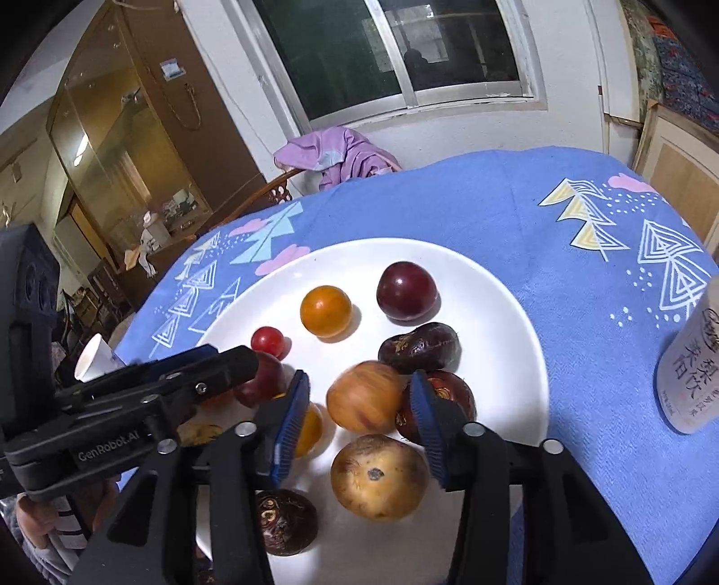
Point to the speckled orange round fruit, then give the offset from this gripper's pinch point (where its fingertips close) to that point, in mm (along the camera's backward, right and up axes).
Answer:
(365, 397), offset (10, 1, -4)

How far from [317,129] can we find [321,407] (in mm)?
1384

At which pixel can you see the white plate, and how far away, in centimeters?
(508,315), 14.3 centimeters

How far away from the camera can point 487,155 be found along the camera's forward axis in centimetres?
34.3

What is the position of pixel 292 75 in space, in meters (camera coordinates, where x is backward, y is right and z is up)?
(-0.967, -0.337, 1.128)

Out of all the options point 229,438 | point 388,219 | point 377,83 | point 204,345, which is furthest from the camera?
point 377,83

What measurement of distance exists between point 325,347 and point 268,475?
14.4cm

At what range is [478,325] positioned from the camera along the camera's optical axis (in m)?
0.16

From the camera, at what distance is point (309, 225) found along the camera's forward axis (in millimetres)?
356

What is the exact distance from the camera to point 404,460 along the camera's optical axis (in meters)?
0.10

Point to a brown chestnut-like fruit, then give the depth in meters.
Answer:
[461, 393], 0.126 meters

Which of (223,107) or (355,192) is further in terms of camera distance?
(223,107)

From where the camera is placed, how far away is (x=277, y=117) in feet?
3.37

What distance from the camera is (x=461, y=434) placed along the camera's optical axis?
7.4cm

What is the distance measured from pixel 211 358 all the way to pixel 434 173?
358 millimetres

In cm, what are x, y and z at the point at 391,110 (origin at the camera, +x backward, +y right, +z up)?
(-102.0, 13.7, 89.1)

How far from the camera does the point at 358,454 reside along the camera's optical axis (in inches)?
4.38

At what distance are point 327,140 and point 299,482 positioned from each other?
988 millimetres

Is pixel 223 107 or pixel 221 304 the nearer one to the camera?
pixel 221 304

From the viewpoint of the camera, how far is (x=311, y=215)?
1.225 feet
